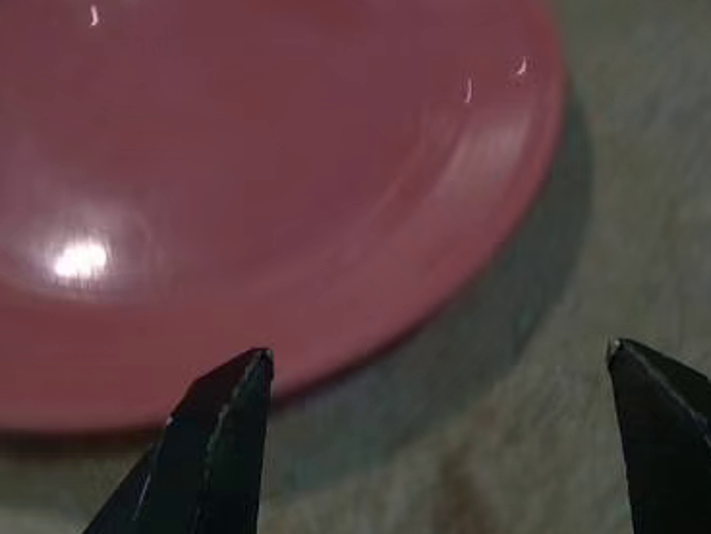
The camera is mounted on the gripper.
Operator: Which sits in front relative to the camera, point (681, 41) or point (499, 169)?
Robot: Point (499, 169).
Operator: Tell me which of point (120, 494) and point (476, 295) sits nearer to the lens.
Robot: Point (120, 494).
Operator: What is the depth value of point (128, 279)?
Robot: 18.1cm.
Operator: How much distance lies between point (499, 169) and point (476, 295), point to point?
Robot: 3.2cm.
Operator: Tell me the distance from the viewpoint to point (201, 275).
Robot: 18.2cm.
